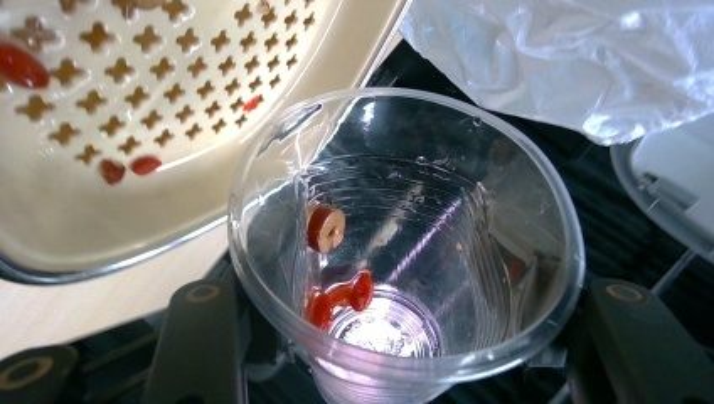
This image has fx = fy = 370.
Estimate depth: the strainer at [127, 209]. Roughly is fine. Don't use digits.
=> one hundred eighteen millimetres
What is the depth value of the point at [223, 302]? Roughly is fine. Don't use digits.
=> sixty-seven millimetres
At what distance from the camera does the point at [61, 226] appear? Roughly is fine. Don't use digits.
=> ninety-eight millimetres
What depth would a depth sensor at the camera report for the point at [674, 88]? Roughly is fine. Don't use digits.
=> one hundred thirty millimetres
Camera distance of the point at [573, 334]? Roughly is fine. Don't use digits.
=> seventy-two millimetres
